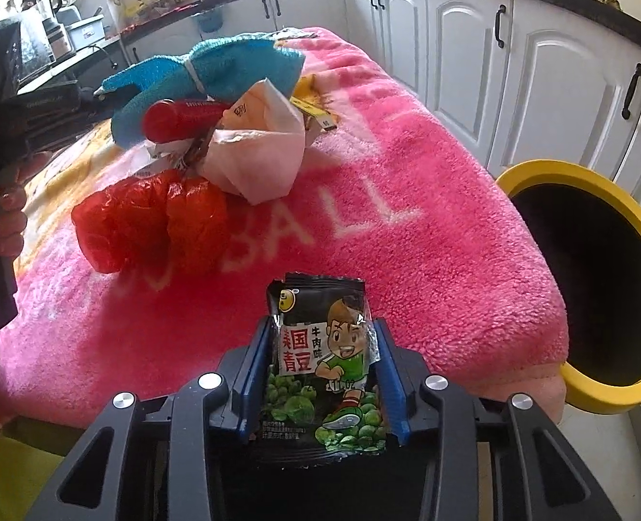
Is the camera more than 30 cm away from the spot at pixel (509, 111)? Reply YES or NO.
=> YES.
